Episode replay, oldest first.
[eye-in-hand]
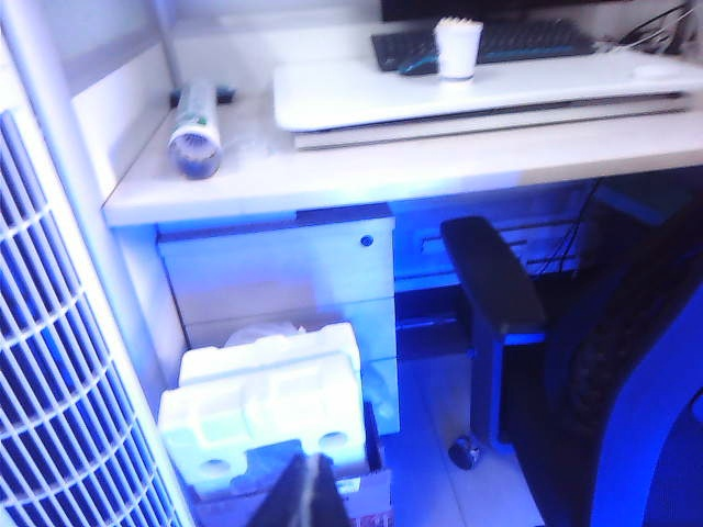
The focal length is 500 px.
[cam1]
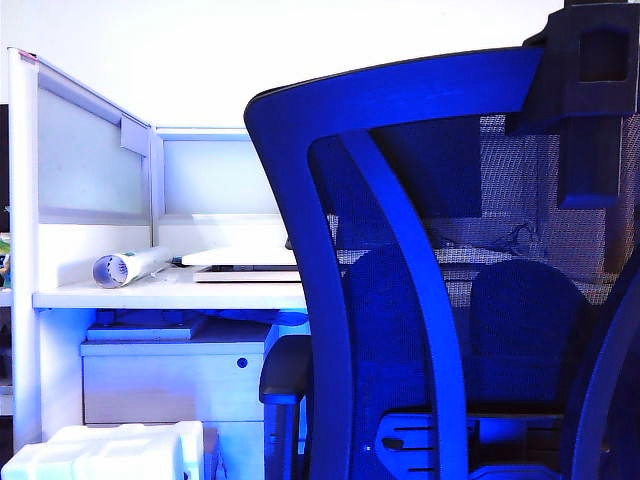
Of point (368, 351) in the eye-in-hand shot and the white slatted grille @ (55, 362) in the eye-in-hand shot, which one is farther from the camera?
point (368, 351) in the eye-in-hand shot
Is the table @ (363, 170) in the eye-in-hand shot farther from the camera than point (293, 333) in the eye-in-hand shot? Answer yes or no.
no
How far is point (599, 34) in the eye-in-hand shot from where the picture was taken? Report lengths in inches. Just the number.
46.9
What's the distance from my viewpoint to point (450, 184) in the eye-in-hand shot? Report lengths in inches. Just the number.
26.8
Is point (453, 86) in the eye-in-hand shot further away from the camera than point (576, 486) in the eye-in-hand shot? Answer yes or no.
yes
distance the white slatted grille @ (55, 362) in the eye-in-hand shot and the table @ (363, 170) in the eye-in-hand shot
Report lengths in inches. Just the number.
18.3
